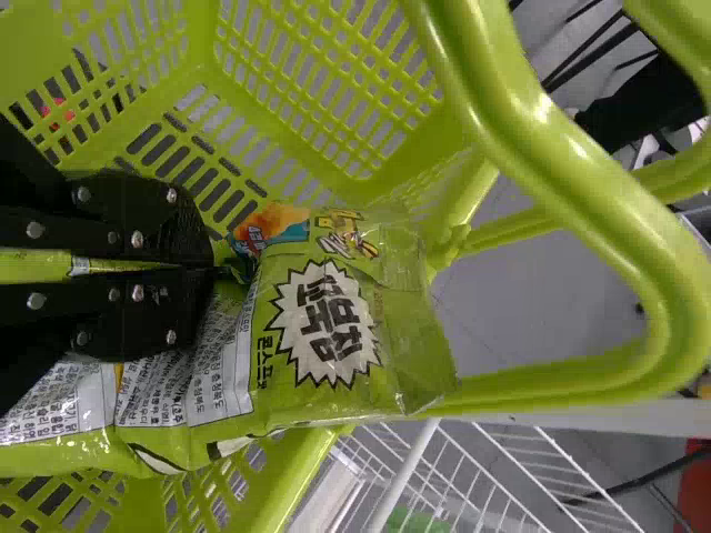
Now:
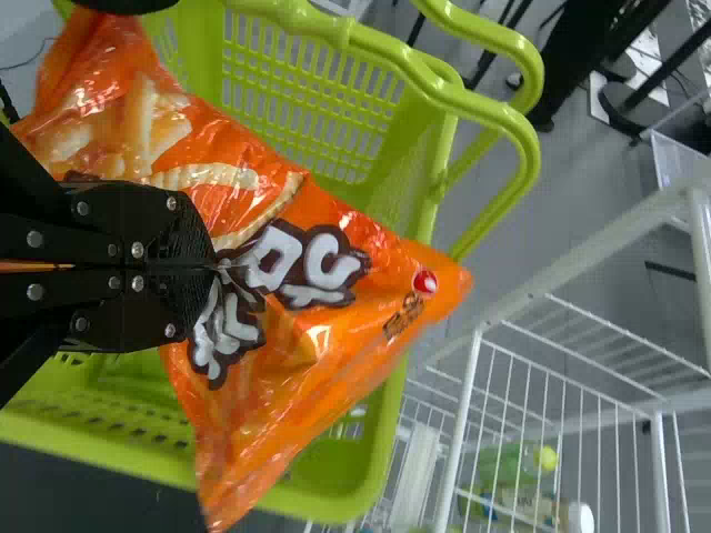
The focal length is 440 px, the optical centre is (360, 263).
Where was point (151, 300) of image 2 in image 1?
on the gripper
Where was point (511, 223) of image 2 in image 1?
[512, 260]
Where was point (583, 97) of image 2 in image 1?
[629, 157]
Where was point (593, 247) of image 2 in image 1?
[617, 415]
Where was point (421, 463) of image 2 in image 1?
[328, 503]
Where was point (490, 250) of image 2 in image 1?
[481, 280]
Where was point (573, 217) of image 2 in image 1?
[574, 275]
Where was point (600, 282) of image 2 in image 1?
[574, 349]
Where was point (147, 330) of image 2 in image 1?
on the gripper
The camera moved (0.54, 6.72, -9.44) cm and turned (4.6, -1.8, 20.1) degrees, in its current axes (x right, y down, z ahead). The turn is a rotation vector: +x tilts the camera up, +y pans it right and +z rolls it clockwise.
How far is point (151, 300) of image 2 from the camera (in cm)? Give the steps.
Same point in image 1: it moves with the camera, so can't triangulate
Depth by eye ≈ 14.9 cm
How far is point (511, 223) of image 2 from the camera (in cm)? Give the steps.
Same point in image 1: (512, 260)
Lens distortion: small
Without the rotation = (512, 260) rotated by (-4.6, 1.8, -20.1) degrees = (523, 240)
Disparity in y = 240 − 223 = 17 px
Pixels from centre = 240 − 263 = -23 px
Depth = (focal length × move down − pixels from centre × move ahead) / disparity = (440 × 6.72 − (-23) × (-9.44)) / 17 = (2956.8 − 217.12) / 17 = 2739.68 / 17 = 161.2 cm
